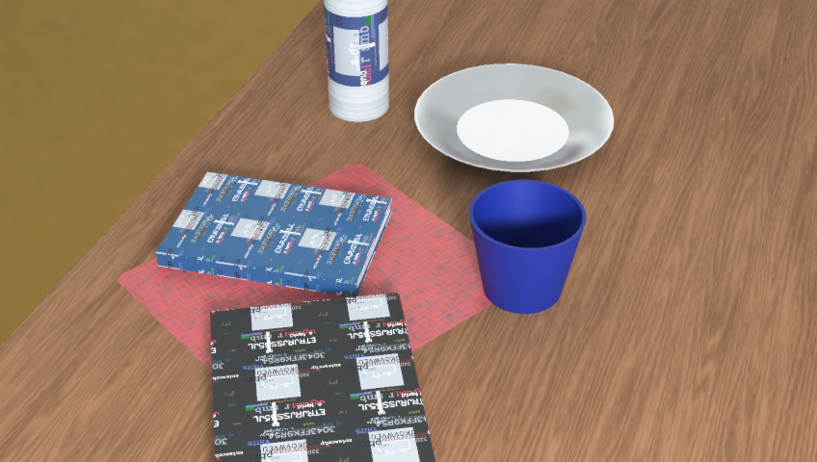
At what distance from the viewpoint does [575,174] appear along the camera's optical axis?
44.71 inches

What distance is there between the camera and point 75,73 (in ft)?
9.921

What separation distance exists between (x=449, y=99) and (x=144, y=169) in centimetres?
161.0

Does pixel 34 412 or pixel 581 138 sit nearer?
pixel 34 412

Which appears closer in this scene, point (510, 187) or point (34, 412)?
point (34, 412)

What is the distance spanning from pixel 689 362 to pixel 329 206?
0.336 meters

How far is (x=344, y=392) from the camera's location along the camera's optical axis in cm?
89.5

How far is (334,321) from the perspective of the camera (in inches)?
37.58

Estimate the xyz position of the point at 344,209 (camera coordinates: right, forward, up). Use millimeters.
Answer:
(-56, 1070, 19)

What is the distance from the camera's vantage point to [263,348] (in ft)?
3.055

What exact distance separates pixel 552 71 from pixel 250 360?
0.487 m

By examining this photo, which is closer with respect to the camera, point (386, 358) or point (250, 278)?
point (386, 358)

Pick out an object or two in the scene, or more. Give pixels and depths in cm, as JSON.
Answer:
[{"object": "plate", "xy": [513, 117], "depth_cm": 120.4}, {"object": "book", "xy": [277, 234], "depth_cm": 104.3}]

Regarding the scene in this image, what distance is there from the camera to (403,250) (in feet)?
3.440

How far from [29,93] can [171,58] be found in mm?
358

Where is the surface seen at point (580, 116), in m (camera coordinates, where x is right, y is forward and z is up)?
(0.167, 1.194, 0.111)

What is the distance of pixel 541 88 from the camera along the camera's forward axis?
1.233 meters

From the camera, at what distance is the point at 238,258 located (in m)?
1.018
